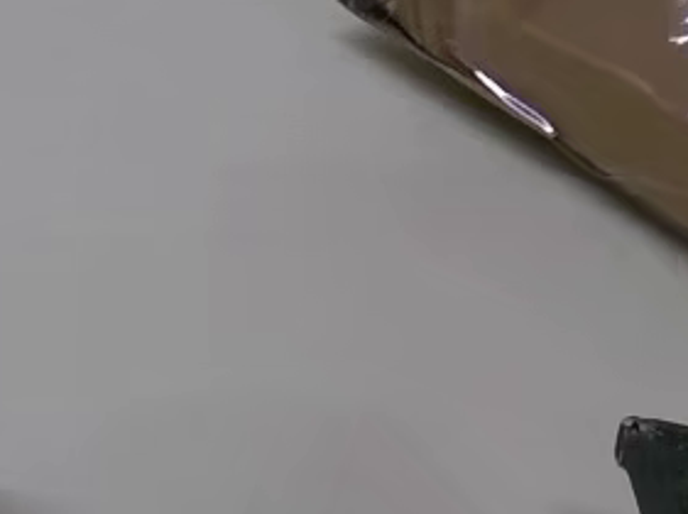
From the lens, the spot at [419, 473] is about 118 mm away.
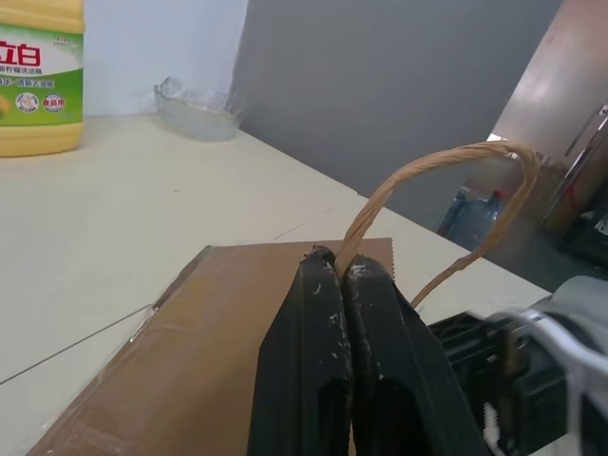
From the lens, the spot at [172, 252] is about 370 mm away.
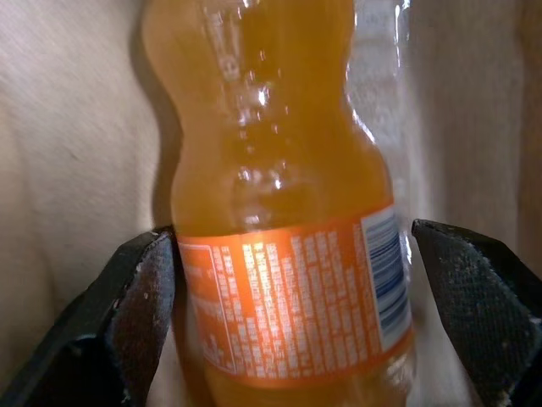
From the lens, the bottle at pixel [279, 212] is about 70 mm away.
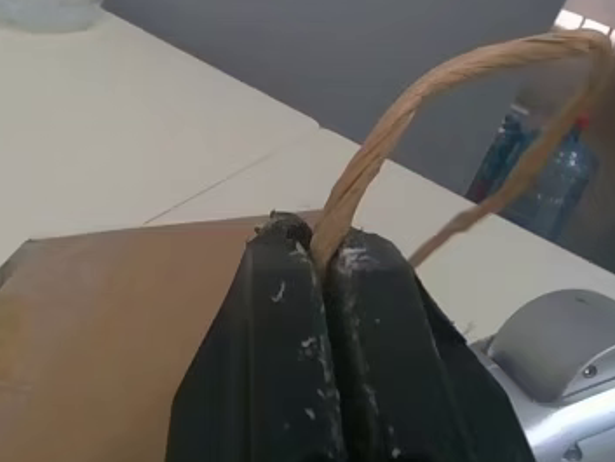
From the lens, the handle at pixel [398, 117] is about 92 mm away.
